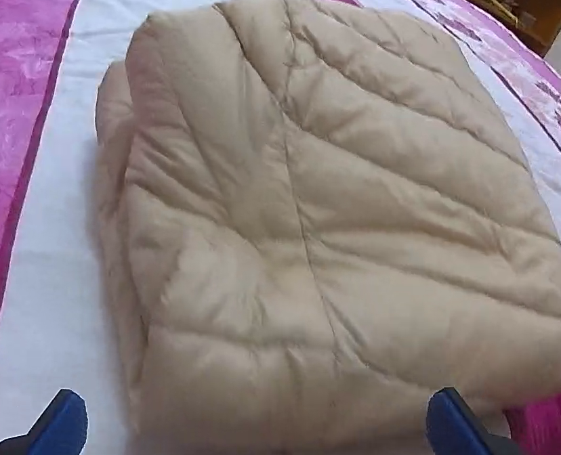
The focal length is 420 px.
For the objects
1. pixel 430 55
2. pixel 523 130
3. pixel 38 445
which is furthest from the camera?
pixel 523 130

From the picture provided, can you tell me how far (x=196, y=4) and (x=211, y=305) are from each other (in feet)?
1.685

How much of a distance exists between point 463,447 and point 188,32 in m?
0.193

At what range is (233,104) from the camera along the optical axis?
6.85 inches

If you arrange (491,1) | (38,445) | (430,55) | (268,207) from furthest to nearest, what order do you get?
(491,1), (430,55), (268,207), (38,445)

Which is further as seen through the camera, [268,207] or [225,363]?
[268,207]

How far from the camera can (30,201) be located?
0.238m

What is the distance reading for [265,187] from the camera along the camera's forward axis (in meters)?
0.169

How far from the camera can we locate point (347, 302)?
0.475 ft

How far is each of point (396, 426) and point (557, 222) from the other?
1.240ft

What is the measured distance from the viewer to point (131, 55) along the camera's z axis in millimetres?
185

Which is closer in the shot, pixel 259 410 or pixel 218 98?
pixel 259 410

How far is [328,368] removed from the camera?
0.436 ft

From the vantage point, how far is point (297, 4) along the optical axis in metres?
0.214

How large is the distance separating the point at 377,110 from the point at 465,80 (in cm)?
9.9

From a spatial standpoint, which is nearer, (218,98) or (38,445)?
(38,445)

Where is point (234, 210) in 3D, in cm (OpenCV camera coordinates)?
(-1.8, -0.7, 16.7)

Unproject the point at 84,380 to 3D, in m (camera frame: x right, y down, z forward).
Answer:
(-0.091, 0.069, 0.168)

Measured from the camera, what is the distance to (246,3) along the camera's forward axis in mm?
203

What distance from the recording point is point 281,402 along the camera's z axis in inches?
4.96

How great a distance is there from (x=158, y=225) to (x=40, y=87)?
28.3cm

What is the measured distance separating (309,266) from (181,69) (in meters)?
0.103

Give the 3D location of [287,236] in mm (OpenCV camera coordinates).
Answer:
(3, 4, 165)
